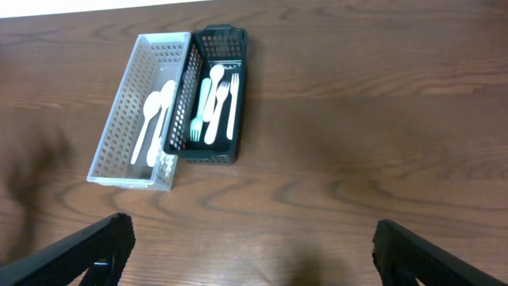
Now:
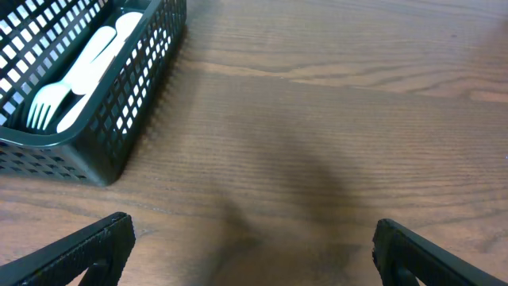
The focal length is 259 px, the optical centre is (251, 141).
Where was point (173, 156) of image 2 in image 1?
[256, 148]
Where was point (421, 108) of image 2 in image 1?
[387, 105]
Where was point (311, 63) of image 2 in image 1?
[322, 83]
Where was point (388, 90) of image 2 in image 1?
[368, 95]
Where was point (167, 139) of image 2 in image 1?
[252, 140]
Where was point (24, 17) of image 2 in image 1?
[182, 93]
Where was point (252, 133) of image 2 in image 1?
[291, 132]
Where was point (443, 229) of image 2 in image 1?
[385, 170]
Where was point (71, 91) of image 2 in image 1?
[203, 121]
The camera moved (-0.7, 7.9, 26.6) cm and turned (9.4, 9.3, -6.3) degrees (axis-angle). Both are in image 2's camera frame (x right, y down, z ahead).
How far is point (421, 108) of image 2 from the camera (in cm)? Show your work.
In image 1: (387, 105)
Lens distortion: small
With the camera's turn undone = (387, 105) rotated by (-9.4, -9.3, 6.3) degrees = (337, 161)
Disparity in x = 337 - 421 = -84 px
Pixels from centre = 337 - 251 = 86 px
Depth = (focal length * move right - pixels from centre * move ahead) / disparity = (259 * (-0.7) - 86 * 26.6) / (-84) = (-181.3 - 2287.6) / (-84) = -2468.9 / (-84) = 29.4 cm
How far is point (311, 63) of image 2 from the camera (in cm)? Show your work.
In image 1: (322, 83)
Lens distortion: small
With the camera's turn undone = (322, 83) rotated by (-9.4, -9.3, 6.3) degrees = (281, 133)
Disparity in y = 133 - 63 = 70 px
Pixels from centre = 133 - 141 = -8 px
Depth = (focal length * move down - pixels from centre * move ahead) / disparity = (259 * 7.9 - (-8) * 26.6) / 70 = (2046.1 - (-212.8)) / 70 = 2258.9 / 70 = 32.3 cm
